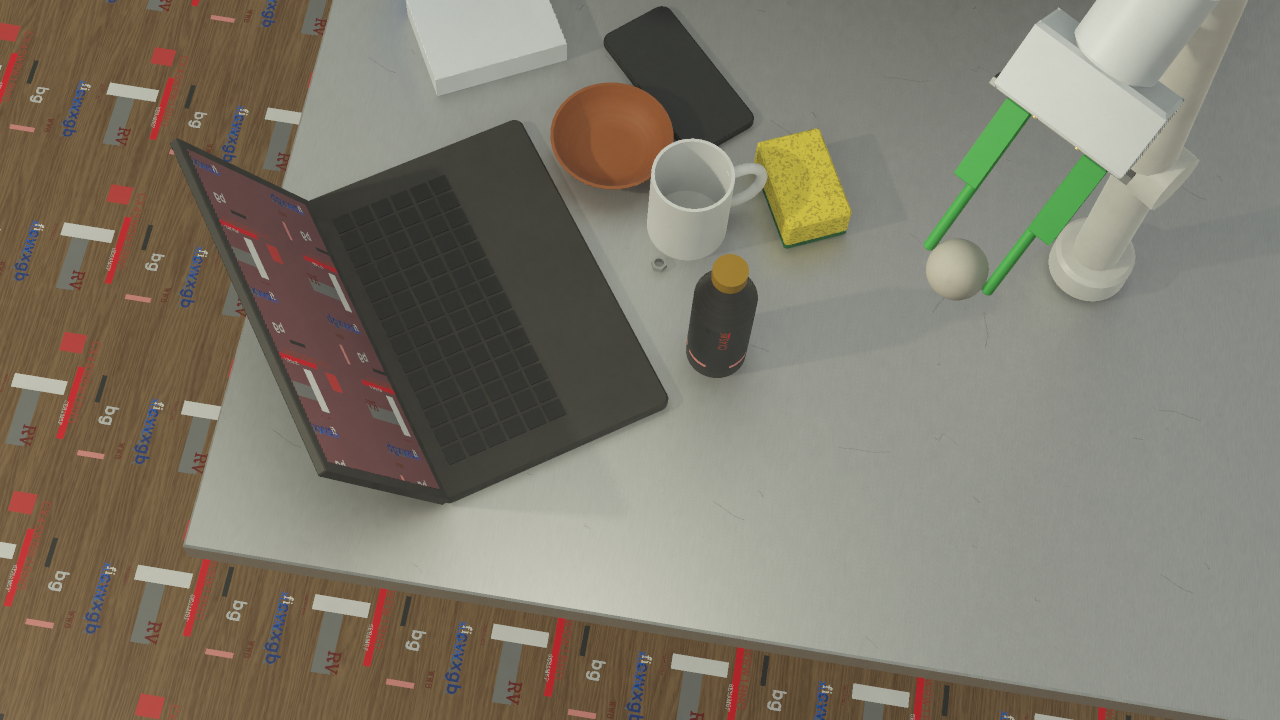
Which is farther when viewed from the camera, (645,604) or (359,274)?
(359,274)

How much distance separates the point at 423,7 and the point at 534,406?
41.7 centimetres

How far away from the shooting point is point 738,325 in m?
1.537

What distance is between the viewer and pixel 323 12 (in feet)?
8.418

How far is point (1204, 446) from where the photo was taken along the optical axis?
63.95 inches

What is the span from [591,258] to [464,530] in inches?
10.91

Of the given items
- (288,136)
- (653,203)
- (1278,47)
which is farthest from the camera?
(288,136)

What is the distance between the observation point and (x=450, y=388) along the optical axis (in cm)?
160.5

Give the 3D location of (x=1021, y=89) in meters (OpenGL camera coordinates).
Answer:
(0.245, 0.174, -1.179)

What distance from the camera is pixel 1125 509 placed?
5.241 ft

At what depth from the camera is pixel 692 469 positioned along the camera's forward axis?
1597 mm

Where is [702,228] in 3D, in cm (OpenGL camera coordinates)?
(5.5, 11.6, -162.6)

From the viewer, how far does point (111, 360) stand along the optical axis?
7.677ft

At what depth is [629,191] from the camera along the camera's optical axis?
170.7cm

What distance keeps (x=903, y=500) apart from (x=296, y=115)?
1.227 m

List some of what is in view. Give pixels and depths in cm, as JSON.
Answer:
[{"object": "sponge", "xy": [803, 188], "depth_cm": 166.8}, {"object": "phone", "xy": [678, 77], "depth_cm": 175.0}]

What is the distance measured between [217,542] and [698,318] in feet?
1.471

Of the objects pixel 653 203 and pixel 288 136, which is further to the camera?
pixel 288 136
